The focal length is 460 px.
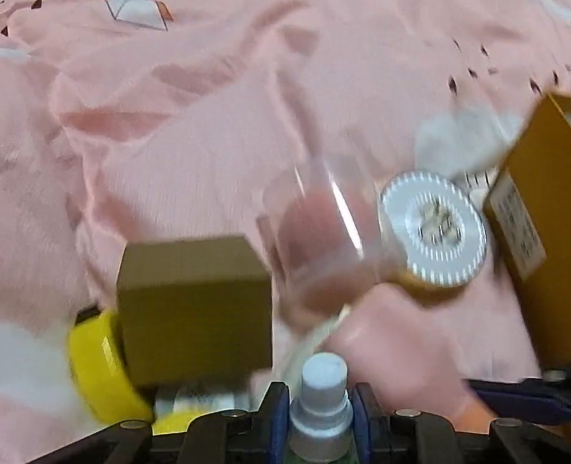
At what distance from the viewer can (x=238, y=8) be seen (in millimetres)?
352

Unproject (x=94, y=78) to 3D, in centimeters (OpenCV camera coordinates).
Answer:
(-13.5, -11.0, 29.3)

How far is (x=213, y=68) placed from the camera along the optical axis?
311 millimetres

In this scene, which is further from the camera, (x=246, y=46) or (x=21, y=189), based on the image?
(x=246, y=46)

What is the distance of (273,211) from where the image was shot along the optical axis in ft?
0.799

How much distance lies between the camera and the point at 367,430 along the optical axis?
0.335 ft

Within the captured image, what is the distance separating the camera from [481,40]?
464 mm

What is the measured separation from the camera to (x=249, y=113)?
0.293m

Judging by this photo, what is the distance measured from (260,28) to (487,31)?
0.937ft

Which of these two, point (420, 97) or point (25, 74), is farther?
point (420, 97)

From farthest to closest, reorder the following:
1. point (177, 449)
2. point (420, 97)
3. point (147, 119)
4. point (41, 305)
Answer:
point (420, 97), point (147, 119), point (41, 305), point (177, 449)

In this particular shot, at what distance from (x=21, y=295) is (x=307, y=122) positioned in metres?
0.202

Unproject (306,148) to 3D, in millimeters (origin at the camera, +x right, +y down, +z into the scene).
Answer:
(12, -53, 287)

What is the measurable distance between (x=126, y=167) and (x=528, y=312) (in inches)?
10.61

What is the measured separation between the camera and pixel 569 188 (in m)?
0.231

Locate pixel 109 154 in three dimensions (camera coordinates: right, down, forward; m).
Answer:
(-0.108, -0.049, 0.265)

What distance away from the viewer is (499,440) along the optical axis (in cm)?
8.0

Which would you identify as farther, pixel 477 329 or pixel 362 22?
pixel 362 22

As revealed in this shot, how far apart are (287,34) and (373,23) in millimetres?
107

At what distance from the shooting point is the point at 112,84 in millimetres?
290

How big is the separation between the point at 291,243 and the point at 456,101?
19.5 cm

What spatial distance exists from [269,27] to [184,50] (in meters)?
0.079

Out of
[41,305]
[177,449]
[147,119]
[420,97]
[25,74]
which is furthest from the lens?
[420,97]
